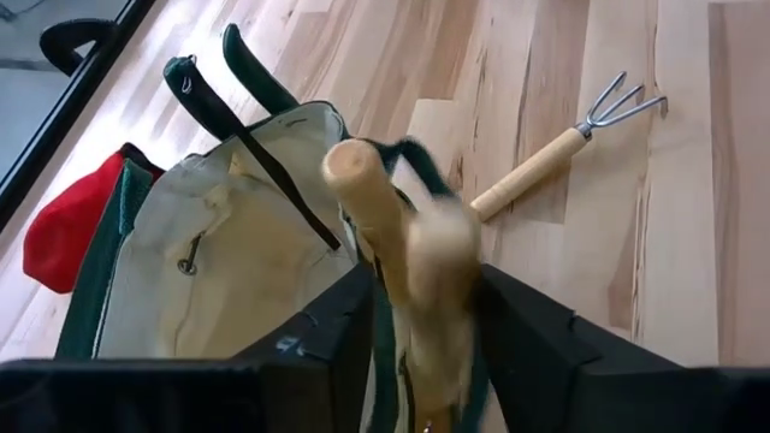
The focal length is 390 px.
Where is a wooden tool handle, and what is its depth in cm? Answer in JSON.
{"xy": [562, 148], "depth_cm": 27.7}
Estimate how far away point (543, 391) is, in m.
0.067
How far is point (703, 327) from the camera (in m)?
0.229
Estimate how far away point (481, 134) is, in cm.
32.5
